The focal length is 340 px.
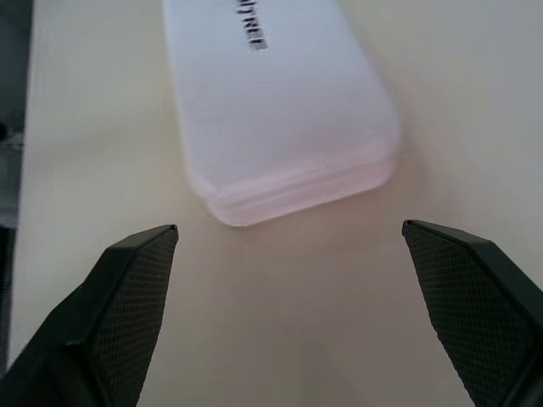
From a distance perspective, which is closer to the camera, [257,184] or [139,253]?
[139,253]

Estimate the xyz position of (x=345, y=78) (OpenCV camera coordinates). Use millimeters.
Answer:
(31, -48, 129)

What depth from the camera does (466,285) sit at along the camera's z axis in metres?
0.071

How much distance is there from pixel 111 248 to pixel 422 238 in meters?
0.080

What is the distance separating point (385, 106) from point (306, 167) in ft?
0.124

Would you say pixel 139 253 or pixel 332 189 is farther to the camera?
pixel 332 189

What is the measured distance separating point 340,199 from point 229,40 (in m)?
0.084

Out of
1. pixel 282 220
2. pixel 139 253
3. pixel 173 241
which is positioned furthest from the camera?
pixel 282 220

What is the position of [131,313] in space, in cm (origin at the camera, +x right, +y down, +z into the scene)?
(-2.7, 2.2, 6.7)

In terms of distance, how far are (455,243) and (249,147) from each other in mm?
72

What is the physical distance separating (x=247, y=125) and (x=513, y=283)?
9.2 centimetres

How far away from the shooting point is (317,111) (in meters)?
0.123

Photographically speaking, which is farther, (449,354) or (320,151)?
(320,151)

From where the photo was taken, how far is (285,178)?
116 millimetres

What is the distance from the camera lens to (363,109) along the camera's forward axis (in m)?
0.122

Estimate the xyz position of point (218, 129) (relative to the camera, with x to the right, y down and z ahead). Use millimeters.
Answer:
(-18, -27, 124)

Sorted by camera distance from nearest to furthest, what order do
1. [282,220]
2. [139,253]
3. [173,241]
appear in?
[139,253]
[173,241]
[282,220]

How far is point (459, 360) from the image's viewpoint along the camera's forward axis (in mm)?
73

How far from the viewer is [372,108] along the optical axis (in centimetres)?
12.1

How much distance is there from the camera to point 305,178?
0.387 ft

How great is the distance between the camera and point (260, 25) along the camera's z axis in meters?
0.146

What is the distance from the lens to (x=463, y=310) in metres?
0.072

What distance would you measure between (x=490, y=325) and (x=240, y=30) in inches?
5.53
